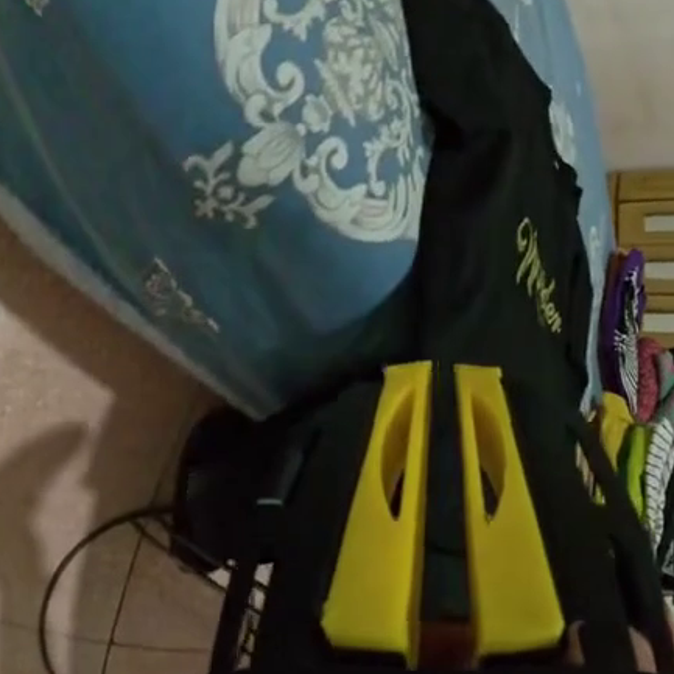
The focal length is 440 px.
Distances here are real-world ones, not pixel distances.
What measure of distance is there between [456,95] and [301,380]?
1.066 feet

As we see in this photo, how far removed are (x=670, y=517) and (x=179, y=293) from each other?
1493 mm

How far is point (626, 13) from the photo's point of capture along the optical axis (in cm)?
170.0

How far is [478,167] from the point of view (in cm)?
41.7

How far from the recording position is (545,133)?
25.13 inches

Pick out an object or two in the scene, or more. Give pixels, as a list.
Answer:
- shirt (484, 200)

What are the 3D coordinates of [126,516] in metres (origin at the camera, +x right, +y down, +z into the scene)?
(-0.399, 0.309, 0.730)

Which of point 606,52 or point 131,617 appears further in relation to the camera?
point 606,52

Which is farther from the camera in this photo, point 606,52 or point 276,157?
point 606,52

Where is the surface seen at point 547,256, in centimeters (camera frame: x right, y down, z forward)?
(32.3, -13.5, 63.1)

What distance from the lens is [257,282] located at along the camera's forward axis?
0.329 metres

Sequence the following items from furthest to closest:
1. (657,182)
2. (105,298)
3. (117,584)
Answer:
(657,182), (117,584), (105,298)

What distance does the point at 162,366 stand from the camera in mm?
806

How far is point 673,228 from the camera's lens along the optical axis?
218.3cm

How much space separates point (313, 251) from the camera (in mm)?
293

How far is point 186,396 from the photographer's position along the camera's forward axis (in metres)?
0.842

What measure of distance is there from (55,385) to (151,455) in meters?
0.222

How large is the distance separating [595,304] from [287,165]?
103.5 cm
